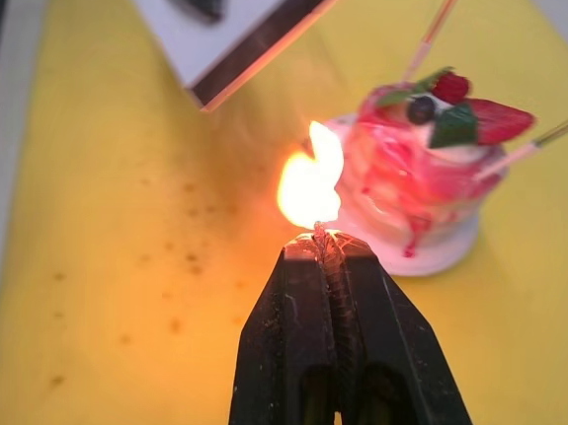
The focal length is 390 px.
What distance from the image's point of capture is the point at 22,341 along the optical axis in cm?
19.1

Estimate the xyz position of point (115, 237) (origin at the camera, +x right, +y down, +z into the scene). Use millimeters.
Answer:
(-98, 14, 223)

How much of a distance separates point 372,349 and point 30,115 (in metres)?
0.278

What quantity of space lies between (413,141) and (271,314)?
0.500 feet

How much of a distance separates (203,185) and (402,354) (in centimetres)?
20.4

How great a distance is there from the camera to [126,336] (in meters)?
0.200

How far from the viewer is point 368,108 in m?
0.216

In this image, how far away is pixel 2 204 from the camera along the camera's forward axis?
22.1 cm

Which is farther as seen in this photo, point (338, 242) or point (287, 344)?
point (338, 242)

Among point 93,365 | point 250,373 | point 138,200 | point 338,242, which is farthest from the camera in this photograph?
point 138,200

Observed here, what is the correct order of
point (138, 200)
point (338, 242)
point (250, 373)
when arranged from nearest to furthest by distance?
point (250, 373)
point (338, 242)
point (138, 200)

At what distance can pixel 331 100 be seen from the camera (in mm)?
302

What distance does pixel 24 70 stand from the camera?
27.1 cm

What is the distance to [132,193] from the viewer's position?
23.7 cm

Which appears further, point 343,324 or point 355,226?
point 355,226

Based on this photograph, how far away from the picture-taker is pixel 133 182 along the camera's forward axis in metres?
0.241

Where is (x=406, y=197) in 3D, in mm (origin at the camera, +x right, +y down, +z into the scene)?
(65, -8, 203)

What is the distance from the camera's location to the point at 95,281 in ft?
0.688

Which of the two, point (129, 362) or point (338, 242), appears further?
point (129, 362)

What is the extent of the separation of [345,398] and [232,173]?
0.672 ft

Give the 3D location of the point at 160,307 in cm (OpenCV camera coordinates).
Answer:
(-6.7, 5.1, 21.0)

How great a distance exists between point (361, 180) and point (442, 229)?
0.053 metres

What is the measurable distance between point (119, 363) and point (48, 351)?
35 millimetres
